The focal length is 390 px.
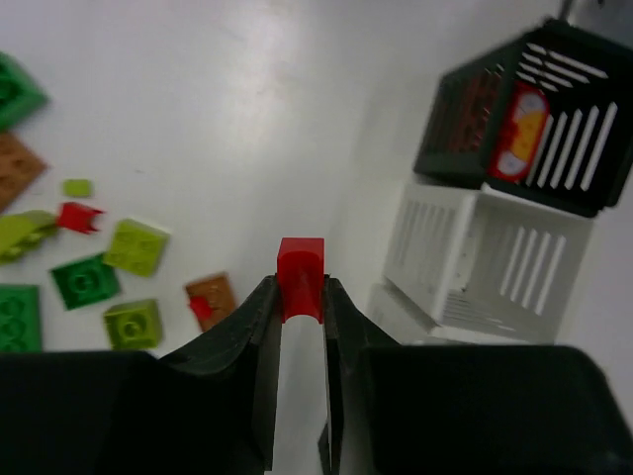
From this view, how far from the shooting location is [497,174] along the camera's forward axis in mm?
258

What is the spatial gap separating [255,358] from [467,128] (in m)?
0.201

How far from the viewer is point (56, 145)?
26.4cm

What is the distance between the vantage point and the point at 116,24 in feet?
0.839

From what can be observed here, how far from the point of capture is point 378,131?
0.290 meters

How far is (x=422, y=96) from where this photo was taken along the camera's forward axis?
0.950 ft

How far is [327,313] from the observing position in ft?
0.344

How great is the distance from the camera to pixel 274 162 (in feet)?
0.933

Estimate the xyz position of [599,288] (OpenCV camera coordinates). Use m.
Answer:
(0.244, 0.044, 0.334)

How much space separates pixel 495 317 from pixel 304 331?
0.142m

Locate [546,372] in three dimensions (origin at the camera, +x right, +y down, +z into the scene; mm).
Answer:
(19, 11, 32)

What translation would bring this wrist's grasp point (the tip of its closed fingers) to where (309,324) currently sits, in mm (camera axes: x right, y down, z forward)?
(-2, 50, 161)

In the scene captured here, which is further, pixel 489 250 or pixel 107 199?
pixel 489 250

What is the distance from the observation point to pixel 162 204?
28.0 cm

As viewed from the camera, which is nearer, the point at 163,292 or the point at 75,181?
the point at 75,181

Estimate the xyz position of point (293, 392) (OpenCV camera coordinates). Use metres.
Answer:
(-0.022, 0.127, 0.319)

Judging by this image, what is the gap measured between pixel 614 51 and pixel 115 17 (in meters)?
0.296

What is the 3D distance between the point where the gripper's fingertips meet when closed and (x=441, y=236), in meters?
0.107

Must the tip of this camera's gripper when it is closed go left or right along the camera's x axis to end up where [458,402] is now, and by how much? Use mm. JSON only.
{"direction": "right", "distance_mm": 18}

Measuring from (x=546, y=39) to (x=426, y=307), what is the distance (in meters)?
0.152

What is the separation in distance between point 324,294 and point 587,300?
1.034ft

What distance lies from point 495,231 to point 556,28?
0.147m

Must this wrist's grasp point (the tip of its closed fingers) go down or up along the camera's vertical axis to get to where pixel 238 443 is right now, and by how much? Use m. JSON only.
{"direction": "down", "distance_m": 0.016}

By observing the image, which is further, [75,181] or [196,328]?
[196,328]

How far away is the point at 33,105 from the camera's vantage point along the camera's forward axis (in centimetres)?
25.2
